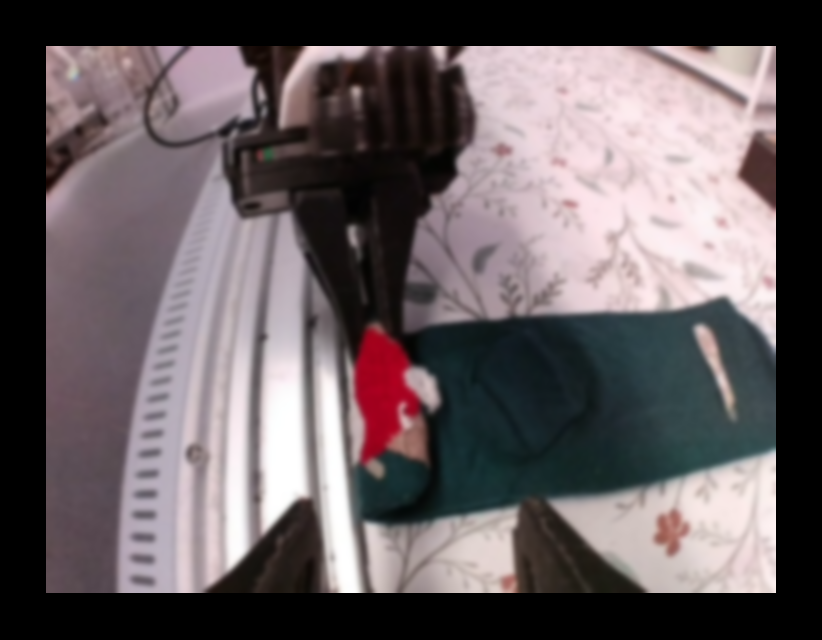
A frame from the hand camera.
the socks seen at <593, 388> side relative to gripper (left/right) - Right.
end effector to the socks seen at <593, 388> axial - 0.06m.
